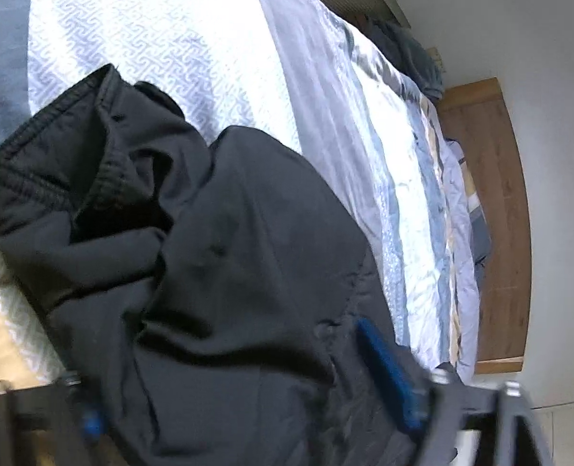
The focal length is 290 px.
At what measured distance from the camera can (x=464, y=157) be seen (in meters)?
1.326

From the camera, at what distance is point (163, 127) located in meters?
0.096

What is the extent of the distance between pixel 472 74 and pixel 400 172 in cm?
133.8

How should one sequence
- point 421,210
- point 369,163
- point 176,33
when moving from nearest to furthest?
point 176,33 < point 369,163 < point 421,210

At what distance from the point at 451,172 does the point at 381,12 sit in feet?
2.834

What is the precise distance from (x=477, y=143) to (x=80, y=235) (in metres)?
1.682

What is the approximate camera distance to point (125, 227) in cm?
8.9

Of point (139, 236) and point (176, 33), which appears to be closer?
point (139, 236)

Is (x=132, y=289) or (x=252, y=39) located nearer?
(x=132, y=289)

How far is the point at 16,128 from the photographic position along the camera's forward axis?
6.7cm

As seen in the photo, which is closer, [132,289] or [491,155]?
[132,289]

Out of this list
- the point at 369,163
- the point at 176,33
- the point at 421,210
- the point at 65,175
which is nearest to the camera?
the point at 65,175

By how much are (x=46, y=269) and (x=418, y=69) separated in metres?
1.487

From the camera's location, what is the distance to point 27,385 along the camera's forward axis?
0.202ft

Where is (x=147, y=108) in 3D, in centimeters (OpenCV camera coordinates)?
(-5.1, -4.7, 9.3)

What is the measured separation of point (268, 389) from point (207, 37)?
0.189 metres

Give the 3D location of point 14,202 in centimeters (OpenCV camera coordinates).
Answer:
(-8.7, -1.0, 6.3)

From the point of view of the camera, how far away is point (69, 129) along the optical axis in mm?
77

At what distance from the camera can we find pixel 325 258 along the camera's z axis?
133mm

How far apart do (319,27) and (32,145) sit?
0.344 metres

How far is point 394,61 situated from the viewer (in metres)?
1.115

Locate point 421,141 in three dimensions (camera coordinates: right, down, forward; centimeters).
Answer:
(41.4, -27.4, 79.3)

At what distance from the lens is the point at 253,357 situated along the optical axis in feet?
0.304
